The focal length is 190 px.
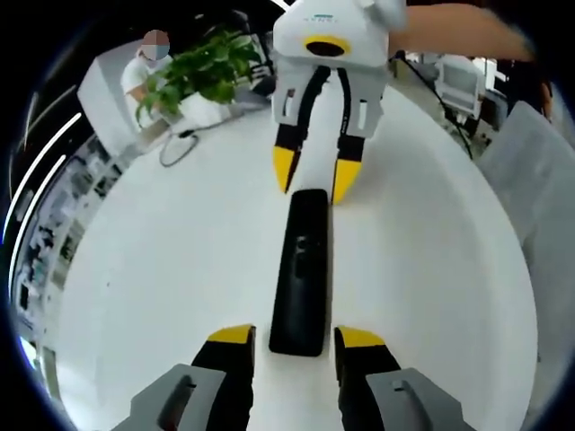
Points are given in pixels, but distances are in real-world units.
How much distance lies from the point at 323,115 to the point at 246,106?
0.24 metres

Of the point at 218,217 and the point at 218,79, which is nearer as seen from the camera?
the point at 218,217

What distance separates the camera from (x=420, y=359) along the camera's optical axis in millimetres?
93

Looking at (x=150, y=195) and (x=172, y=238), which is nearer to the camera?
(x=172, y=238)

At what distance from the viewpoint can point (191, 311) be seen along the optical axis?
0.15m

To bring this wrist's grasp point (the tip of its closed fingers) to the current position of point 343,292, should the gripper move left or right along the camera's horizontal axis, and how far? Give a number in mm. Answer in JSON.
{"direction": "right", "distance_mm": 39}

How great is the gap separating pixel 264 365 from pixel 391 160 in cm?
26.2

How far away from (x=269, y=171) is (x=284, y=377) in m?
0.23

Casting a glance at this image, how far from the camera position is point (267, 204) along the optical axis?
21.3 centimetres

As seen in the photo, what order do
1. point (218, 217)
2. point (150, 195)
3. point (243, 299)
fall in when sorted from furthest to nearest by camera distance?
point (150, 195)
point (218, 217)
point (243, 299)

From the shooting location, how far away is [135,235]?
252 millimetres

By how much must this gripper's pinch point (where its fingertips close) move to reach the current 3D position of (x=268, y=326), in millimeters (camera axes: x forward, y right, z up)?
(11, -20, -26)

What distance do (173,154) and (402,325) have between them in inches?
23.15

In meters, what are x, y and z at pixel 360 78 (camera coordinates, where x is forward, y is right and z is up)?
(0.116, 0.053, 0.126)

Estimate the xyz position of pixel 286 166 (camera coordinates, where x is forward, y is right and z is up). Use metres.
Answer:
(0.172, -0.010, 0.059)

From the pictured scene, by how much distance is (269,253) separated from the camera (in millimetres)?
175

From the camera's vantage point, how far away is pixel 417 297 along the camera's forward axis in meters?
0.12

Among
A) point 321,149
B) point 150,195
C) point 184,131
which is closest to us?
point 321,149

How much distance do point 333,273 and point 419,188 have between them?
14.0 centimetres

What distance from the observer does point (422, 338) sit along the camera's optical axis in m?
0.10

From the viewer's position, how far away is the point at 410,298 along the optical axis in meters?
0.12

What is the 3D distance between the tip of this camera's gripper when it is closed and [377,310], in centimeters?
6.4

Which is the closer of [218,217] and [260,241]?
[260,241]

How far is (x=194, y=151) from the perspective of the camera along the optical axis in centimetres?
37.6

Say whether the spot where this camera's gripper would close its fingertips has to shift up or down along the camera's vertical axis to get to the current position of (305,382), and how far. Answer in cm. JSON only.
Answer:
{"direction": "down", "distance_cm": 5.9}

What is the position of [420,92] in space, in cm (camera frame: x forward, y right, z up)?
(180.6, 182.9, 203.3)

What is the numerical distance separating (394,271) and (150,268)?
0.29 meters
